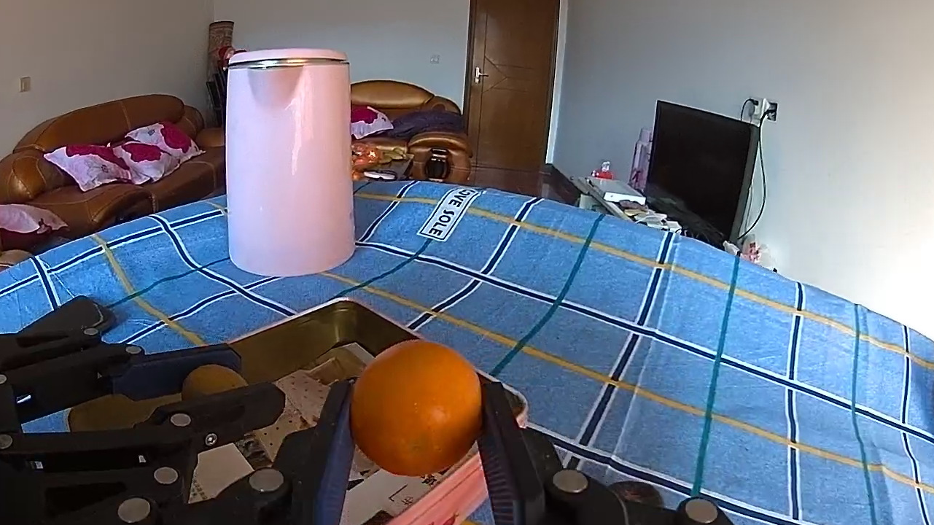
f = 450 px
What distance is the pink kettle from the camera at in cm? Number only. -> 36.0
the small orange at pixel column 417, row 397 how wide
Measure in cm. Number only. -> 3.2
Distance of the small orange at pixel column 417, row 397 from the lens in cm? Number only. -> 10.5
